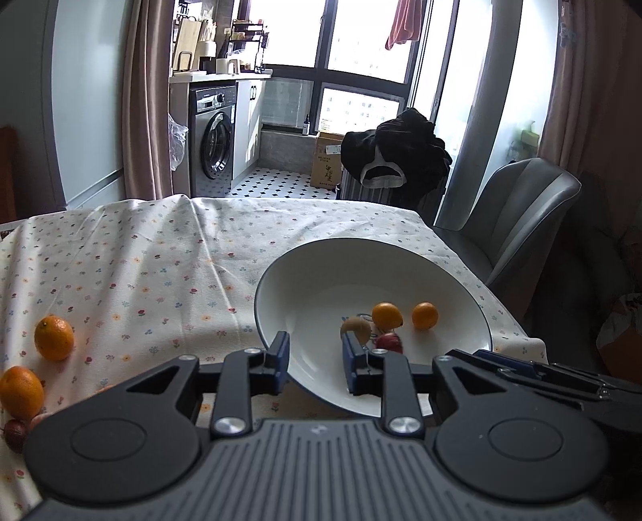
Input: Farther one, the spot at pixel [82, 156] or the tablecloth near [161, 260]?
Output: The spot at pixel [82, 156]
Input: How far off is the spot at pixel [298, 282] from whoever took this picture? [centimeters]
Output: 27.6 cm
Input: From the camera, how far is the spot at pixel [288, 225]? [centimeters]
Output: 40.5 cm
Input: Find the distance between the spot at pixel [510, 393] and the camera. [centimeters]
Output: 6.2 cm
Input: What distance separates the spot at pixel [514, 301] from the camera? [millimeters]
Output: 960 mm
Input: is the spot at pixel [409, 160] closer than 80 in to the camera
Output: Yes
